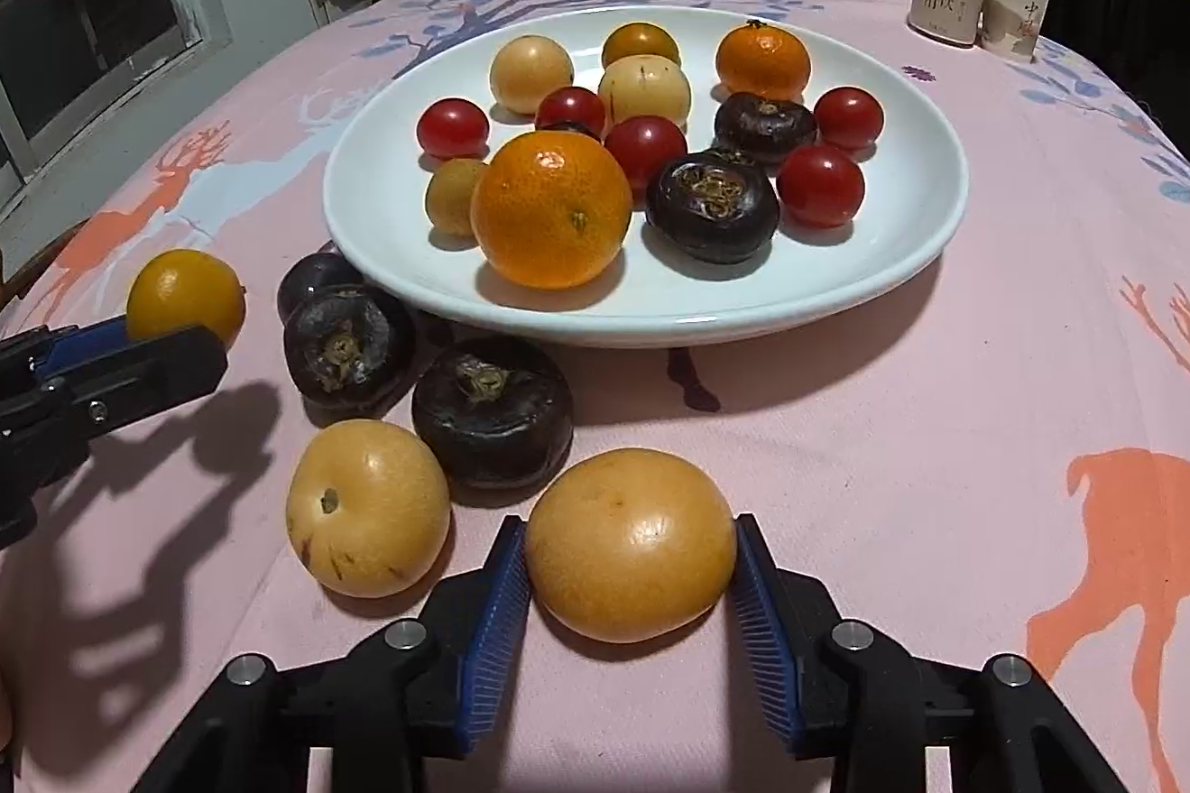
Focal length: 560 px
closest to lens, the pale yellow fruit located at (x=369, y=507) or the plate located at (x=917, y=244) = pale yellow fruit
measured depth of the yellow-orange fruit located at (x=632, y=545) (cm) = 10.0
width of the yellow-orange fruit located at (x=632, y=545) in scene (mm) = 43
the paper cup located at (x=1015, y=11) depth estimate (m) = 0.314
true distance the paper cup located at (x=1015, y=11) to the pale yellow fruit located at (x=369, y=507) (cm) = 57.2
